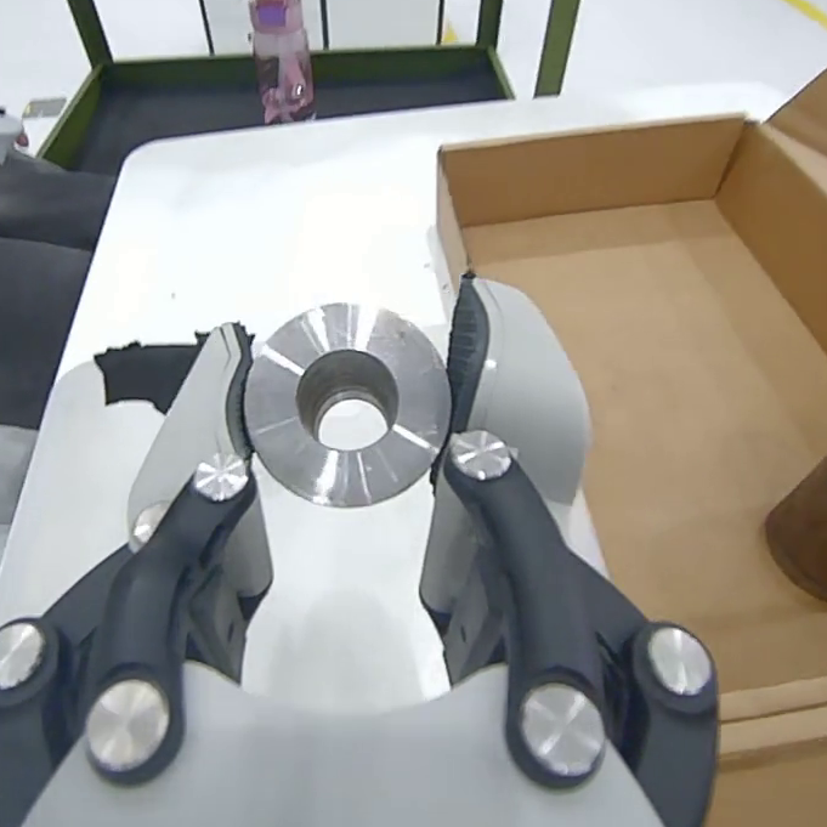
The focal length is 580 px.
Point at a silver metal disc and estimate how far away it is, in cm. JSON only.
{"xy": [296, 375], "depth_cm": 10.8}
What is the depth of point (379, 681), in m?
0.244
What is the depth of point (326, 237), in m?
0.433
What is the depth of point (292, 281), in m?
0.406
